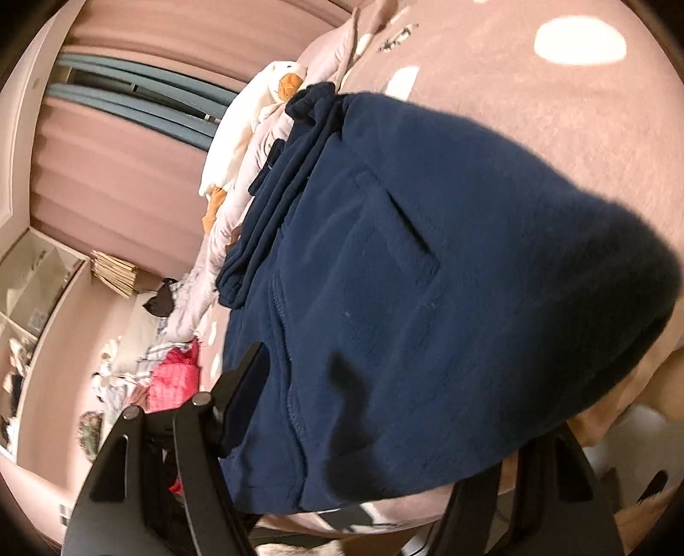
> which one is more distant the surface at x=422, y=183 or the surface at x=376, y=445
surface at x=422, y=183
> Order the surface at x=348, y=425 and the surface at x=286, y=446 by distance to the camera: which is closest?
surface at x=348, y=425
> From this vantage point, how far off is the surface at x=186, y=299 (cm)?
110.1
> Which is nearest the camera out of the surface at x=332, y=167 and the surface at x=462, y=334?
surface at x=462, y=334
